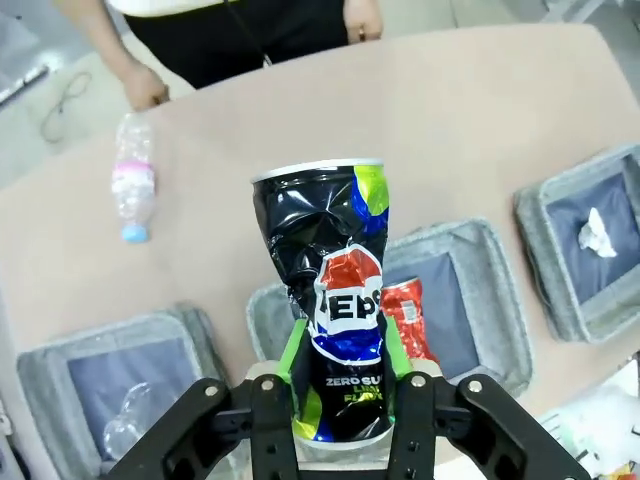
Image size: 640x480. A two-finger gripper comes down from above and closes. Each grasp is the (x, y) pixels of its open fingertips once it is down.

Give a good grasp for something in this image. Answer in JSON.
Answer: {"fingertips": [[574, 214], [605, 258]]}

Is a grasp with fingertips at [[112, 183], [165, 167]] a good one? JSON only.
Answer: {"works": true}

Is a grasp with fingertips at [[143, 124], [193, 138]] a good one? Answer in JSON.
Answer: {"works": false, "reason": "finger_hits_object"}

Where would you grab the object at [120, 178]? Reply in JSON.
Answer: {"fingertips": [[111, 172], [169, 166]]}

